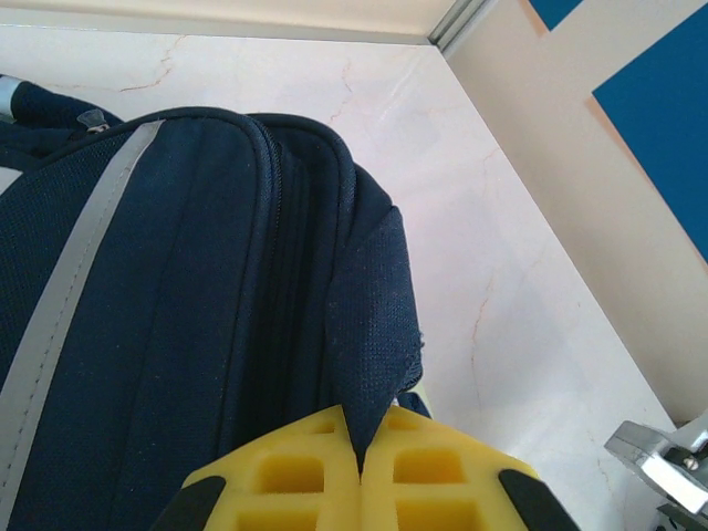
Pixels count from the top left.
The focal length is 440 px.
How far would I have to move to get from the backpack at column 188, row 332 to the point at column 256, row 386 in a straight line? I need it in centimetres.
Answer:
approx. 2.6 centimeters
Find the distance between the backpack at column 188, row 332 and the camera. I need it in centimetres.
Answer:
approx. 12.1 centimeters
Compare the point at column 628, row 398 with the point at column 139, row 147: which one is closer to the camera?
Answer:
the point at column 139, row 147
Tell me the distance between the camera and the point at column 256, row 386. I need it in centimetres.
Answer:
approx. 11.3 centimeters
